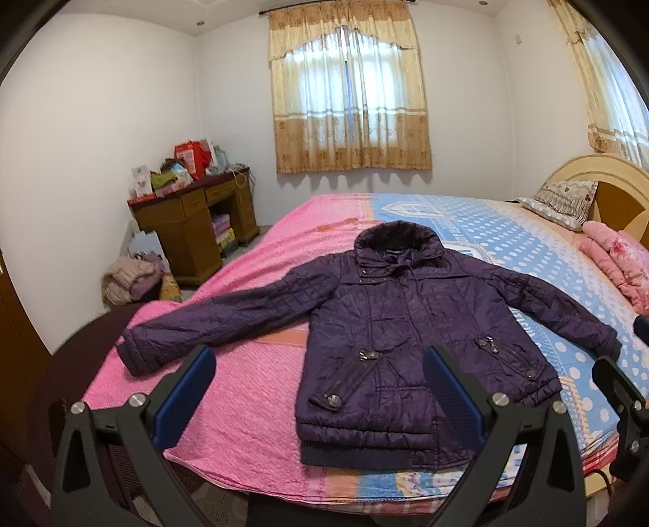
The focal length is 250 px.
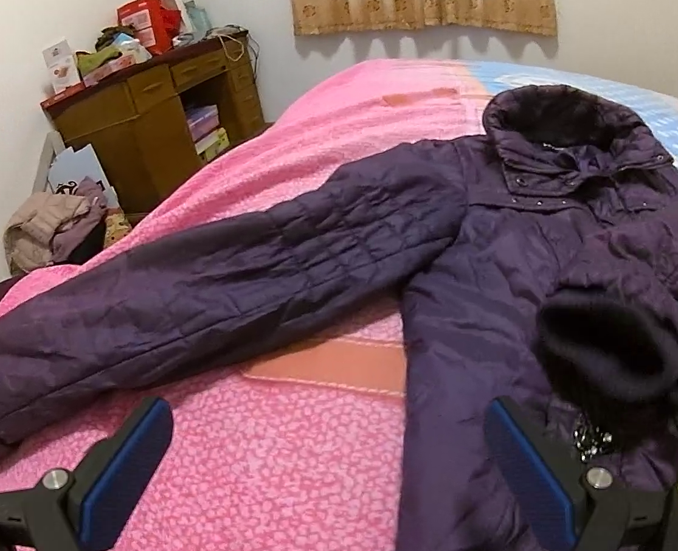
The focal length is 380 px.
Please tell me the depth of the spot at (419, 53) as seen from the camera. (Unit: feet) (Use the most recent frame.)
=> Around 6.2 ft.
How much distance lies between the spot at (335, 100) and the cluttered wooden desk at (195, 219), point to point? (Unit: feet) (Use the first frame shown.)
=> The distance is about 5.4 ft.
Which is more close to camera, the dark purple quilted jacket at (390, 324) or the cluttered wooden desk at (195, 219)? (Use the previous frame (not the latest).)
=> The dark purple quilted jacket is in front.
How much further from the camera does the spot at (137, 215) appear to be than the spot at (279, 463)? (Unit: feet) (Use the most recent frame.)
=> by 4.6 ft
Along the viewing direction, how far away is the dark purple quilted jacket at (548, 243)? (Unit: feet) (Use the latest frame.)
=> 0.8 ft.
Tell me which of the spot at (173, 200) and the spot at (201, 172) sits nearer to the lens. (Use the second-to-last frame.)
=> That's the spot at (173, 200).
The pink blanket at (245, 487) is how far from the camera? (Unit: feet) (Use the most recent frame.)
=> The depth is 0.5 ft.
